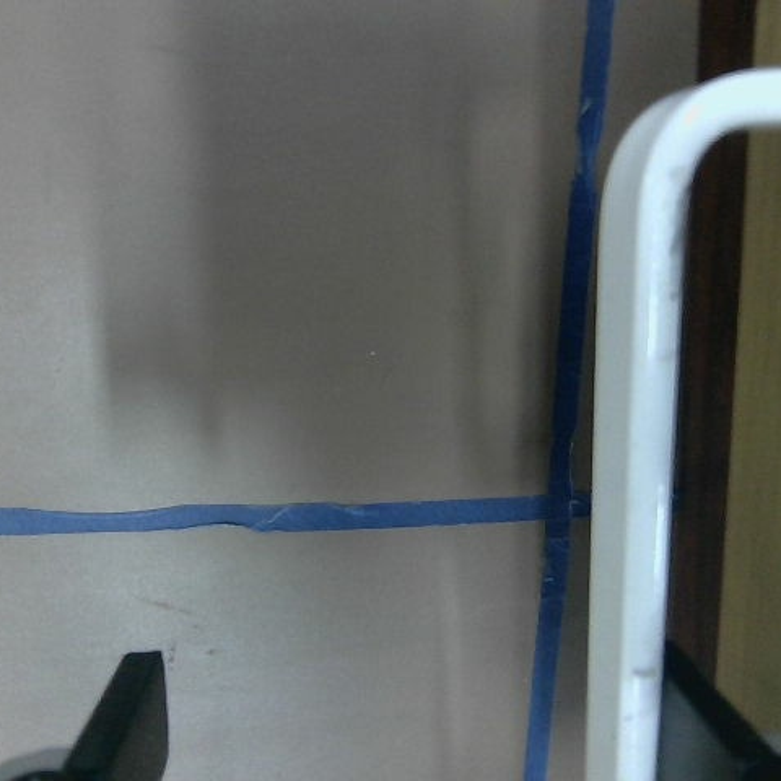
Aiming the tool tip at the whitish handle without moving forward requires 53 mm right and 106 mm up.
